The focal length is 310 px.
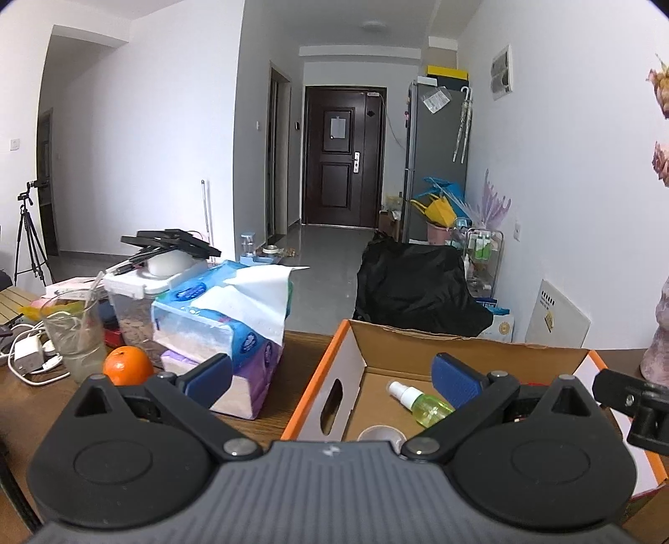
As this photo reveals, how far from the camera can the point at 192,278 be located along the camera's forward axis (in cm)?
31.8

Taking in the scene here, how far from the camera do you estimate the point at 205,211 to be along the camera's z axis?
250.5 centimetres

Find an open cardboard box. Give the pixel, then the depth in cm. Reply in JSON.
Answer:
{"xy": [401, 347], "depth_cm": 35.7}

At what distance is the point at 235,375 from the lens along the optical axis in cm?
27.3

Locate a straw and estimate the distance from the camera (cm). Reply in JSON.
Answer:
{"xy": [92, 290], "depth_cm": 30.4}

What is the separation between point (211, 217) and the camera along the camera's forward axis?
99.62 inches

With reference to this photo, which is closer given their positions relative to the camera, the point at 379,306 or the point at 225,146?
the point at 379,306

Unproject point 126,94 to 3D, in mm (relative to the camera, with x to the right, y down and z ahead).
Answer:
(-2032, -1807, 2166)

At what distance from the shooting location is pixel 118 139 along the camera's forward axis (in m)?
2.339

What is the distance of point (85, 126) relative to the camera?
2.310 metres

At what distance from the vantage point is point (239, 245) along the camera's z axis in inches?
107.06

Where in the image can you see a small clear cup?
(380, 433)

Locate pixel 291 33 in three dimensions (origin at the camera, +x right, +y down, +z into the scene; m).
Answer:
(-0.526, -3.123, 3.059)

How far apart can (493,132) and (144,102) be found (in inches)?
117.64

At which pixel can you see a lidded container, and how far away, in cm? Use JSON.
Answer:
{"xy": [141, 293], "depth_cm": 29.6}

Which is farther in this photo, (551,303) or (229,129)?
(229,129)

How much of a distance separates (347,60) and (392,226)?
8.285ft

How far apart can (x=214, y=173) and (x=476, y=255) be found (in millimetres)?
2099

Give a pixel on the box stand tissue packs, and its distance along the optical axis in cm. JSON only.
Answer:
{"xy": [225, 317], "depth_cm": 26.6}

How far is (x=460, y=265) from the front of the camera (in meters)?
1.371

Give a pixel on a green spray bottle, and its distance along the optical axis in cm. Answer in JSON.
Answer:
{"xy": [422, 404], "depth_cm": 29.4}

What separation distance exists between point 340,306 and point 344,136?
2.953 m

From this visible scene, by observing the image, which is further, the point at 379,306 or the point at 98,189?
the point at 98,189
